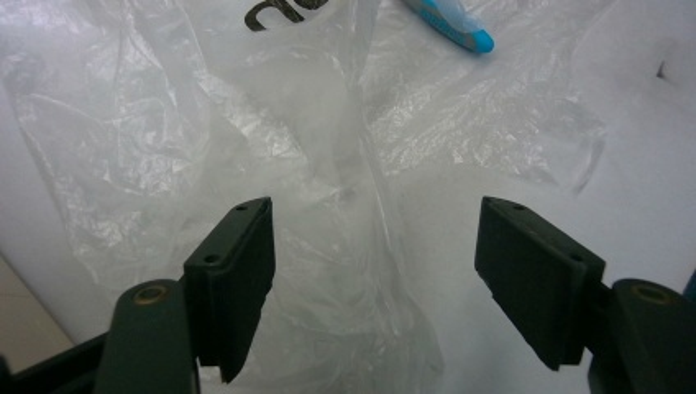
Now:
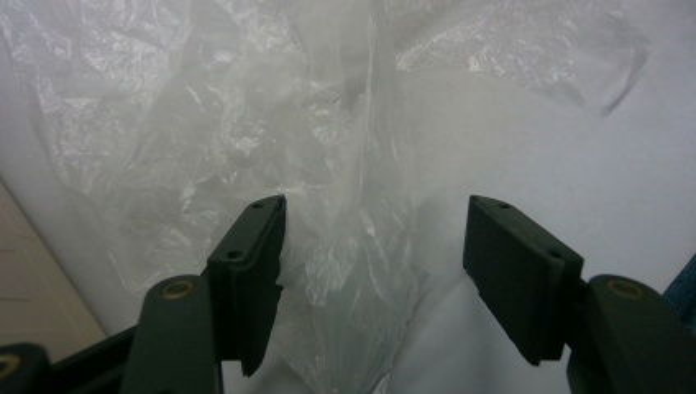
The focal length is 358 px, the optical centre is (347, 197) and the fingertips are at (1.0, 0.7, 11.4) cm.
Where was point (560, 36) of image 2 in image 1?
[528, 124]
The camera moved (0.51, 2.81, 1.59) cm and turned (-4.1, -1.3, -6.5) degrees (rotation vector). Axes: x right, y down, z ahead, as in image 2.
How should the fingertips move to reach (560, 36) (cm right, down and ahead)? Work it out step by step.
Match in image 1: (528, 124)
Lens distortion: small
Without the rotation = (528, 124) rotated by (4.1, 1.3, 6.5) degrees = (550, 118)
Shift in y = 118 - 36 = 82 px
Pixels from centre = 118 - 197 = -79 px
Depth = (focal length * move down - pixels from centre * move ahead) / shift = (358 * 2.81 - (-79) * 1.59) / 82 = (1005.98 - (-125.61)) / 82 = 1131.59 / 82 = 13.8 cm
Right of the camera = (x - centre x) * depth / focal length = (560 - 347) * 13.8 / 358 = 8.2 cm
Down from the camera = (y - centre y) * depth / focal length = (36 - 197) * 13.8 / 358 = -6.2 cm
From the fingertips = (right, down, depth) - fingertips = (8.2, -6.2, 13.8) - (1.0, 0.7, 11.4) = (7.2, -6.9, 2.4) cm
Between the fingers? no
